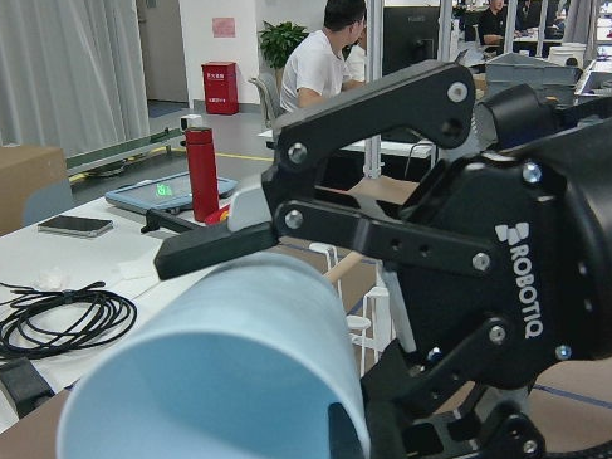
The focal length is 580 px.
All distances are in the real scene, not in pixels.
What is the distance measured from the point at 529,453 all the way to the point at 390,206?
0.10 metres

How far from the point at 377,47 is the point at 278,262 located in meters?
1.21

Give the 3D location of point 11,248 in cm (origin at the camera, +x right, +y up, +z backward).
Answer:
(-64.3, -4.1, -129.7)

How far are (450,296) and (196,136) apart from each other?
3.974ft

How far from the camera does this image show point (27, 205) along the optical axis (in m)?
3.04

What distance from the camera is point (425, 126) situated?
0.17 metres

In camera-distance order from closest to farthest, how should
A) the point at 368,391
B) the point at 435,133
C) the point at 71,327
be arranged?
the point at 435,133 → the point at 368,391 → the point at 71,327

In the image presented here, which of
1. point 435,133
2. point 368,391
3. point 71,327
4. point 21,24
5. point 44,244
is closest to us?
point 435,133

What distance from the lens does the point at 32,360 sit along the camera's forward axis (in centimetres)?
89.3

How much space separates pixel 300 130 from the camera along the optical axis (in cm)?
17.0

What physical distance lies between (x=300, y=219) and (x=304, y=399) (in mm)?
66

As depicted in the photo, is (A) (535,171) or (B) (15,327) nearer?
(A) (535,171)

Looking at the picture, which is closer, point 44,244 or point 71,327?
point 71,327

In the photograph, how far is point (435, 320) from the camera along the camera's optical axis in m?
0.19

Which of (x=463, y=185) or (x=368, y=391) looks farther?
(x=368, y=391)

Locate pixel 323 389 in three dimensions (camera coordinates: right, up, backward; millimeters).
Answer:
(6, -54, -198)

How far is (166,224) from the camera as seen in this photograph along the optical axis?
134.6 cm

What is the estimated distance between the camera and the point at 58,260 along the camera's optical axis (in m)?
1.23

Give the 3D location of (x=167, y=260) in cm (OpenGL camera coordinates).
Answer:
(-4.2, -1.0, -17.8)

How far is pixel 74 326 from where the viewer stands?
0.96 metres

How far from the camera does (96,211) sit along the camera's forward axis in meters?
1.50

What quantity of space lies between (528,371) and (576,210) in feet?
0.20

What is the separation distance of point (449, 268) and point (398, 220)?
21mm
